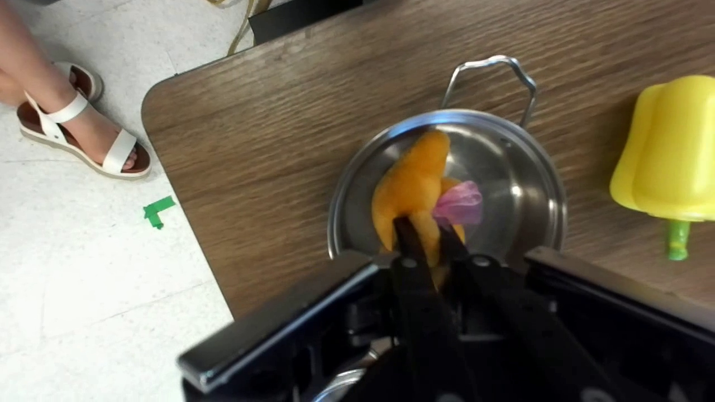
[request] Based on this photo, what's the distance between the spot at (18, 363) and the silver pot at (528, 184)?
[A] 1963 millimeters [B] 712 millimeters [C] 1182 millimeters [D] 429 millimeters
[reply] C
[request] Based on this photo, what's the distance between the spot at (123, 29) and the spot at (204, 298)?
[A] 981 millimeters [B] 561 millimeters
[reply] B
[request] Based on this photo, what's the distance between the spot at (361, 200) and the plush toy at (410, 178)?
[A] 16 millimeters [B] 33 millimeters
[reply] B
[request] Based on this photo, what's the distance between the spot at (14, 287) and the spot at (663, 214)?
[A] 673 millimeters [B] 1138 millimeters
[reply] B
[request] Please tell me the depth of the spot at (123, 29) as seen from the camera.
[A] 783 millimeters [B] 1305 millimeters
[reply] A
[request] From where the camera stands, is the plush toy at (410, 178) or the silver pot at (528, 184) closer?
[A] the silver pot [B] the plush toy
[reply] B
